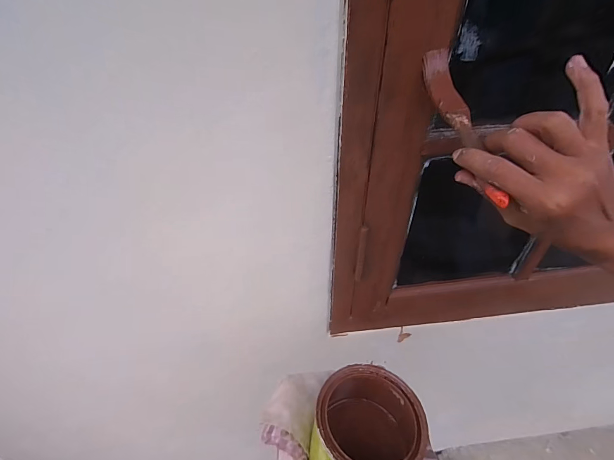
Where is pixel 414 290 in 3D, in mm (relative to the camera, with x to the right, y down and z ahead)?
(192, 108, 582)

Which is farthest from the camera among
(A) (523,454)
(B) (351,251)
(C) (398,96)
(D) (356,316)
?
(A) (523,454)

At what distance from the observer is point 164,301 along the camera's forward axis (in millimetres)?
1093

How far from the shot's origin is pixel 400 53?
31.2cm

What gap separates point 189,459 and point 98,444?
29.9 cm

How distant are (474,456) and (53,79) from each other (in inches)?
73.47

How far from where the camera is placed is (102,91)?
0.93 meters

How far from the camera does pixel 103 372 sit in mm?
983

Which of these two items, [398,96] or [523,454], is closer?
[398,96]

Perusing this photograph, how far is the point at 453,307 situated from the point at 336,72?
0.49 meters

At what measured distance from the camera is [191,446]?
112.2 cm

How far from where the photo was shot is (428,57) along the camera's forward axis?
31.3 centimetres

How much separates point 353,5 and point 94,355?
1.12m

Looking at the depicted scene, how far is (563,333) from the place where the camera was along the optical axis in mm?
903

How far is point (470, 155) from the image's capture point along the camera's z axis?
251 millimetres

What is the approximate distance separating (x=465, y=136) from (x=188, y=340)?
1.09 meters

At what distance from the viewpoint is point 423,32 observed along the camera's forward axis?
30.2 centimetres

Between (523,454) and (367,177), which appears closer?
(367,177)

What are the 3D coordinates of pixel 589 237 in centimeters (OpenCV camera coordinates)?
(21.5, 0.5, 24.7)

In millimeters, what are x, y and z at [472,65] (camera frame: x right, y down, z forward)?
(284, -284, 559)

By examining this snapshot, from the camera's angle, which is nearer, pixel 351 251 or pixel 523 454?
pixel 351 251

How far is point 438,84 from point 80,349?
1119 mm

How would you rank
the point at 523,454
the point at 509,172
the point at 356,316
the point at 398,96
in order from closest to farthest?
the point at 509,172
the point at 398,96
the point at 356,316
the point at 523,454
